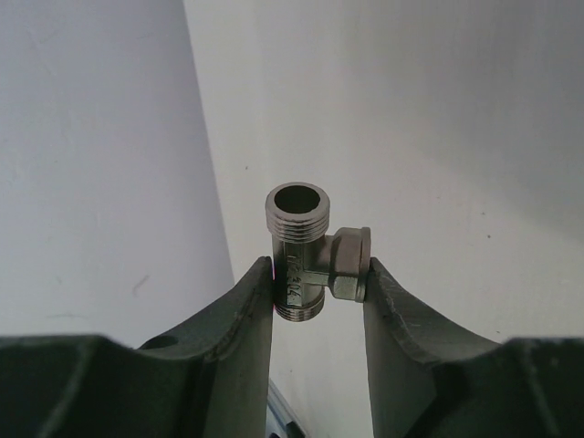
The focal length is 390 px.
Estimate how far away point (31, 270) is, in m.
0.457
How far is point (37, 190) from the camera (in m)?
0.432
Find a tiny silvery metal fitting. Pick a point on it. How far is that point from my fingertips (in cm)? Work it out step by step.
Where the fingertips would meet: pixel (319, 267), depth ~ 14.9 cm
Tiny silvery metal fitting: pixel (320, 260), depth ~ 12.9 cm
Ahead = object depth - fingertip depth = 12.9 - 14.9 = -2.0 cm
Right of the fingertips ~ 0.0 cm
Down from the fingertips ~ -0.5 cm
Distance = sqrt(ahead**2 + right**2 + down**2) = sqrt((-2.0)**2 + 0.0**2 + (-0.5)**2) = 2.1 cm
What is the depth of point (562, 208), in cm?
13.0
